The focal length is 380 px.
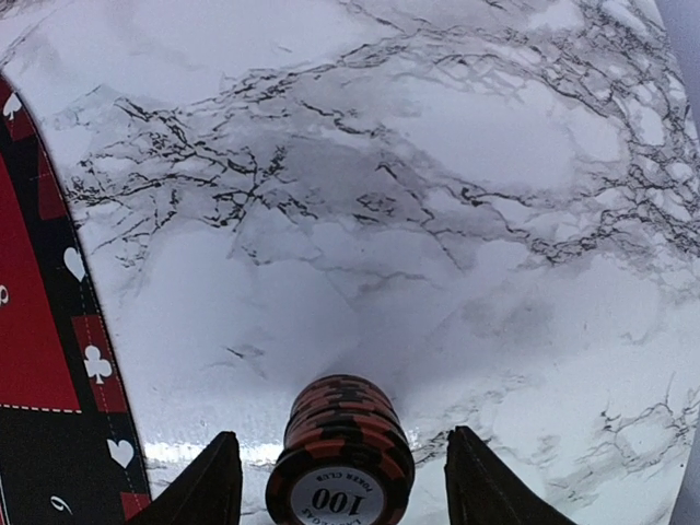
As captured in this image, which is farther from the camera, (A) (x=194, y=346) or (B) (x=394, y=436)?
(A) (x=194, y=346)

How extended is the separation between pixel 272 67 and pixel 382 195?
0.066m

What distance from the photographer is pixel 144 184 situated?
132mm

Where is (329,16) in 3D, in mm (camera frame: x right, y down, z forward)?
(-5, -99, 133)

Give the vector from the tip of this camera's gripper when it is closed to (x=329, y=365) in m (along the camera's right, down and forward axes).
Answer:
(-0.005, -0.013, 0.043)

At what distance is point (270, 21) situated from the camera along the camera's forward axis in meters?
0.132

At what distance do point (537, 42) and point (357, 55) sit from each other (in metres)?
0.086

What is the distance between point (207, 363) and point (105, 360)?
0.045 meters

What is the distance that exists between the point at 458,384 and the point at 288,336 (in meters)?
0.069

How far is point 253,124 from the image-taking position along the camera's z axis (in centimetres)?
13.3

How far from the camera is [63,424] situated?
0.424 feet

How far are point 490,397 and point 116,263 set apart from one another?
0.160m

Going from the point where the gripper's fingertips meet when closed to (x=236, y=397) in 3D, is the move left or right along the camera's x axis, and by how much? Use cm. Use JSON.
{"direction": "left", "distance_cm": 4.1}

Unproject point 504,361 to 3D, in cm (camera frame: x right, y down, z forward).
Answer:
(6.6, 4.1, 13.9)

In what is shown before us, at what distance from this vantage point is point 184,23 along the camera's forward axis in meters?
0.130

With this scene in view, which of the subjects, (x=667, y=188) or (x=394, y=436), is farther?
(x=667, y=188)

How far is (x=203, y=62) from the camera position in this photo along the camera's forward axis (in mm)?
131

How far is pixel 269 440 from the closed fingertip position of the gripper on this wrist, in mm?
55

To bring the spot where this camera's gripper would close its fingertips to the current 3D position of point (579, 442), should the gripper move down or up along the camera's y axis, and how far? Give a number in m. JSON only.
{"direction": "down", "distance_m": 0.036}

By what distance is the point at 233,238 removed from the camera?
0.439ft

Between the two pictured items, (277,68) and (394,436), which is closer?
(394,436)

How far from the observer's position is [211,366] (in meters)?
0.134

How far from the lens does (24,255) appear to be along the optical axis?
12.7 cm

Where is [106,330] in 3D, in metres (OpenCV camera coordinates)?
(-0.095, 0.029, 0.131)

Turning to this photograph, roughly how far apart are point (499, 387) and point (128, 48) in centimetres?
21.4
